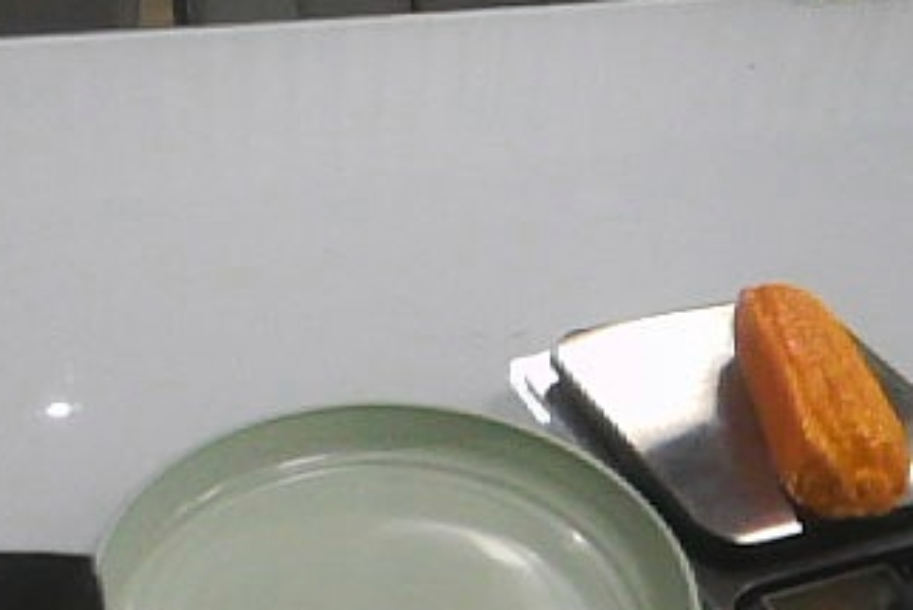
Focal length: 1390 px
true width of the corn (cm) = 4.4
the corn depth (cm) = 47.2
